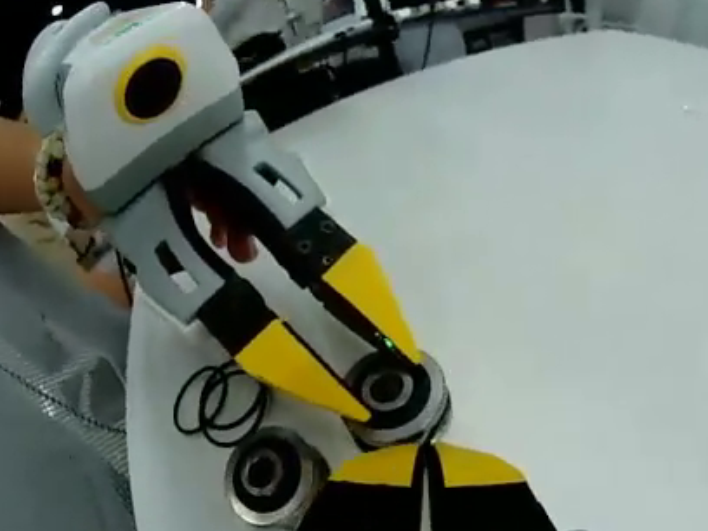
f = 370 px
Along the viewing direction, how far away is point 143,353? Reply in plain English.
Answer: The camera is separated from point 143,353 by 236mm.
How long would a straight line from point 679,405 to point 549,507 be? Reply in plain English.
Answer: The real-world distance between point 679,405 and point 549,507 is approximately 65mm.
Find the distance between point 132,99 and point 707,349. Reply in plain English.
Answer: The straight-line distance between point 132,99 and point 707,349 is 246mm.
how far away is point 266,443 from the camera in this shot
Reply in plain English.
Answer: The range from the camera to point 266,443 is 128mm.
